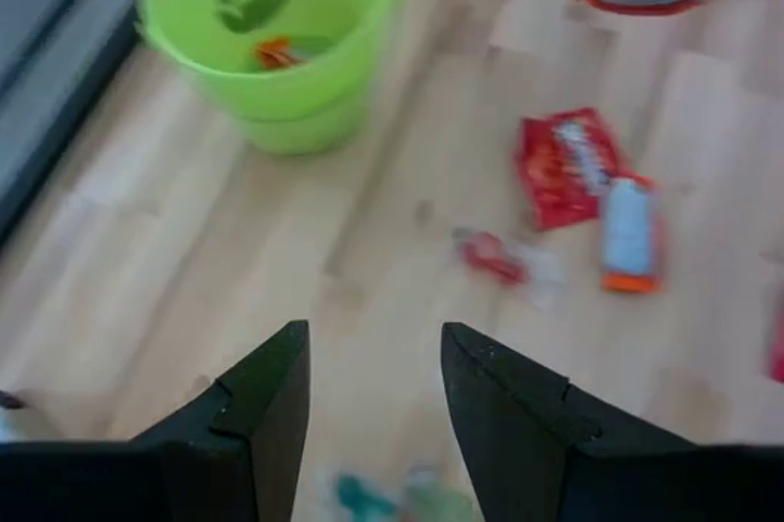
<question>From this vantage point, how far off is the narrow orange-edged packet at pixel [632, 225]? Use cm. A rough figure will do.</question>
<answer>31 cm</answer>
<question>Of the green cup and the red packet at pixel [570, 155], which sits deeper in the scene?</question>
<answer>the red packet</answer>
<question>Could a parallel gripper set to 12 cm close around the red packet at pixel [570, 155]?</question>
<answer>yes</answer>
